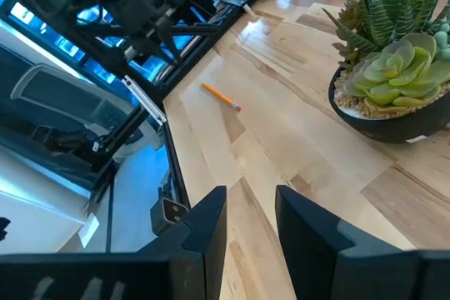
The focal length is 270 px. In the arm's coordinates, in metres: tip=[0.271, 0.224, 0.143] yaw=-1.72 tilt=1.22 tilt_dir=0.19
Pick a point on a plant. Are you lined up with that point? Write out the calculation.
Plant: pixel (398, 78)
Spot straight below the gripper: (386, 281)
Gap right in the image: about 0.072 m
Gap up in the image: about 0.102 m
Image right, in the arm's axes = (cos(yaw), sin(yaw)) = (cos(-1.72), sin(-1.72)) = (-0.149, -0.989)
Image up, in the arm's axes = (-sin(yaw), cos(yaw)) = (0.989, -0.149)
Move = gap right * image right + gap up * image up = 0.072 * (-0.149, -0.989) + 0.102 * (0.989, -0.149) = (0.090, -0.086) m
Goal = tip + move = (0.271, 0.224) + (0.090, -0.086) = (0.361, 0.138) m
Length of the move = sqrt(0.090^2 + (-0.086)^2) = 0.124 m
Lined up (within 0.02 m)? 0.124 >= 0.02, so no
